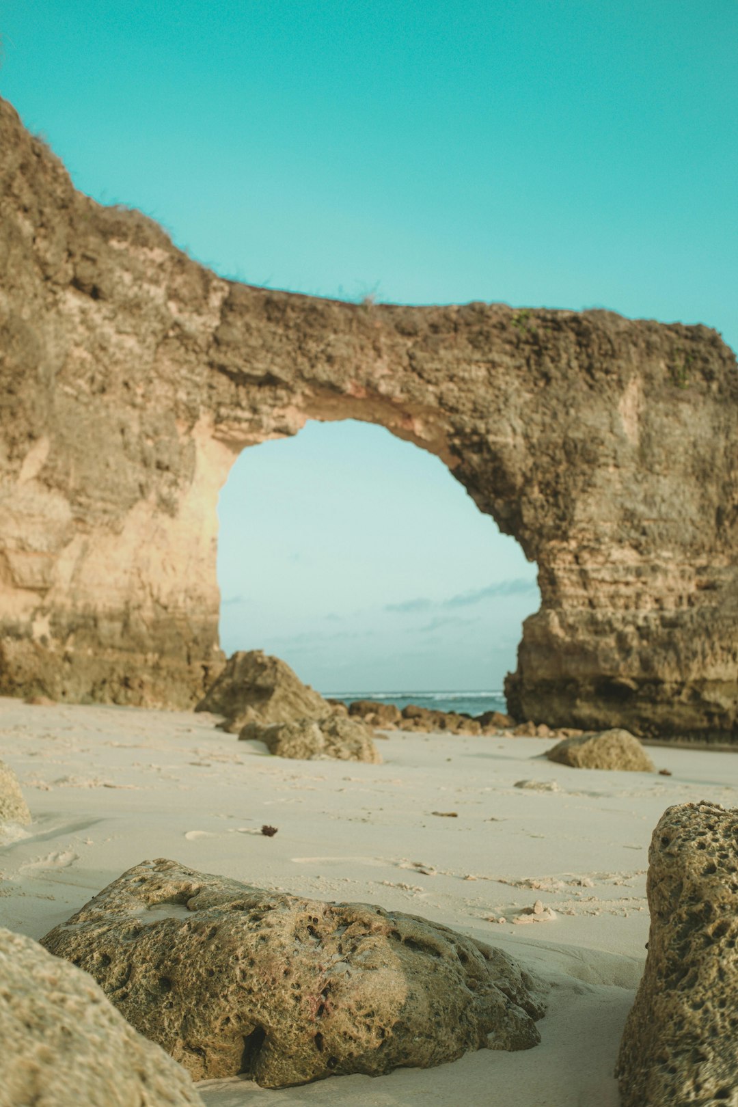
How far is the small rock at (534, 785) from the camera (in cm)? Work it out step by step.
Opposite edges: (513, 784), (559, 787)
Physical size ≈ 33.1 cm
Size in the image = √((559 - 513)² + (787 - 784)²) = 46 px
Focal length ≈ 850 px
Distance from the camera = focal length × physical size / size in the image = 850 × 33.1 / 46 = 611.6 cm
